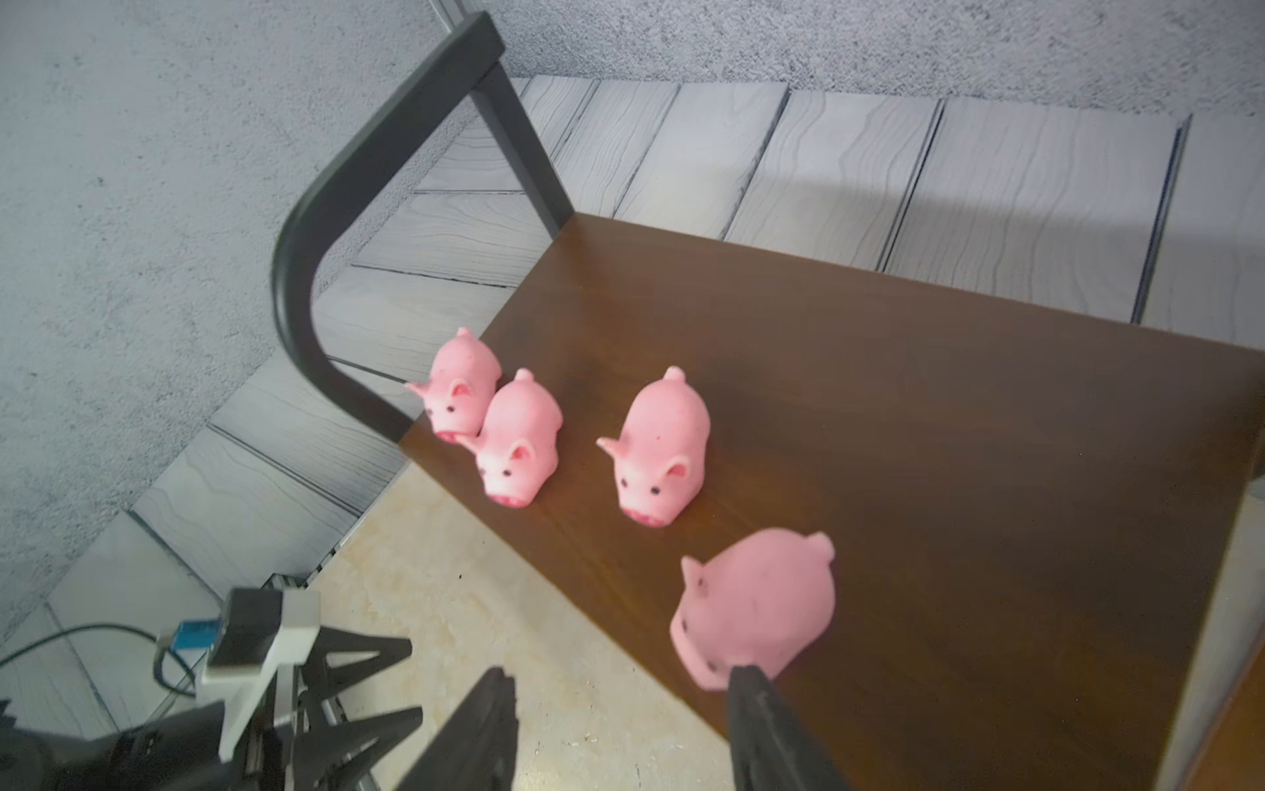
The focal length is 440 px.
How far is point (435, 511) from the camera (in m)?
0.630
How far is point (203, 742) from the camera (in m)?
0.250
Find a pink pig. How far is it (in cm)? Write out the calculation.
Location: (758, 600)
Edge pixels: (669, 626), (834, 588)
Size in pixels = √((834 − 669)² + (626 − 588)²) = 169 px
Real size ≈ 4.7 cm
Depth = focal length × real size ÷ size in pixels = 440 × 4.7 ÷ 169 = 12.2 cm
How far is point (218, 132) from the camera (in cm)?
44.4
